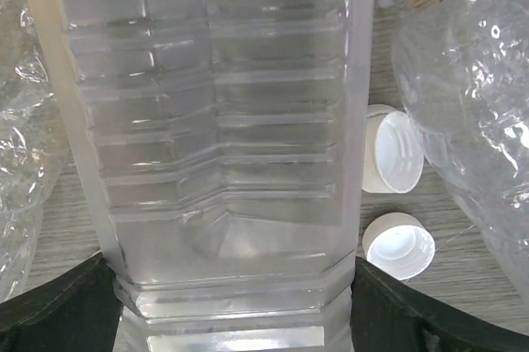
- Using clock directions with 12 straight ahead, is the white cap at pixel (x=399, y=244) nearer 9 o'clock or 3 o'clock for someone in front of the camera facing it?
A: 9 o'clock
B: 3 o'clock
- A
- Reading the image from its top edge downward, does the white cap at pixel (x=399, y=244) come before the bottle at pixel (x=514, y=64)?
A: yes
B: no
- B
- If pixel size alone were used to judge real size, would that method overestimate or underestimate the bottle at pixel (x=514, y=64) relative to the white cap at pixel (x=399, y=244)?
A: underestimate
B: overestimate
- B
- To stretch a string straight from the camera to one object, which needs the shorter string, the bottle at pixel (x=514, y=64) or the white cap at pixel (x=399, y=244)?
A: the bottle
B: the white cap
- A
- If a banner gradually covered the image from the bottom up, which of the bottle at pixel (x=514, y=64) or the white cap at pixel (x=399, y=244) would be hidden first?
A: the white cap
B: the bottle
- A
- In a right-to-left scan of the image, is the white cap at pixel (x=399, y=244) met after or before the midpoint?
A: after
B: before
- B
